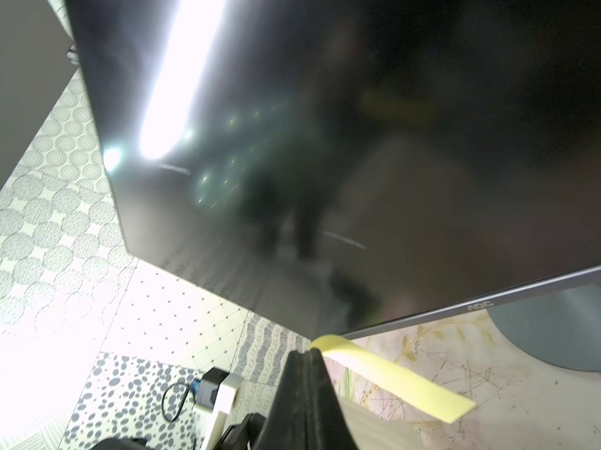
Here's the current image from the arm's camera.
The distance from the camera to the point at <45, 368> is 62.6 cm.
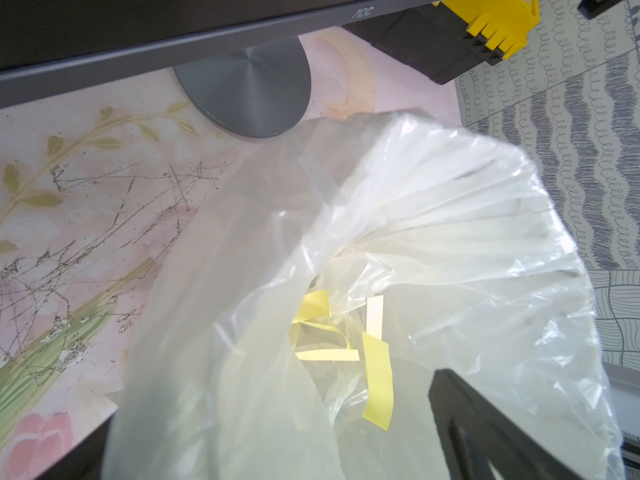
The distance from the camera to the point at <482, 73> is 69.2 cm.
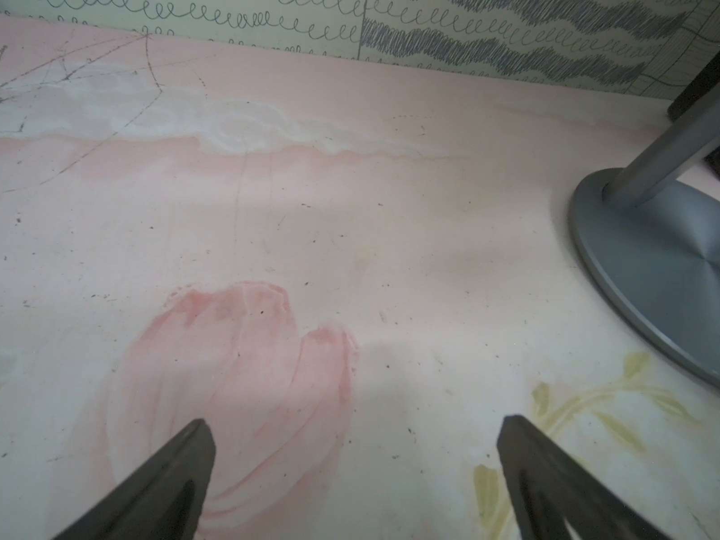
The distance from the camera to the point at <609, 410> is 16.9 cm.
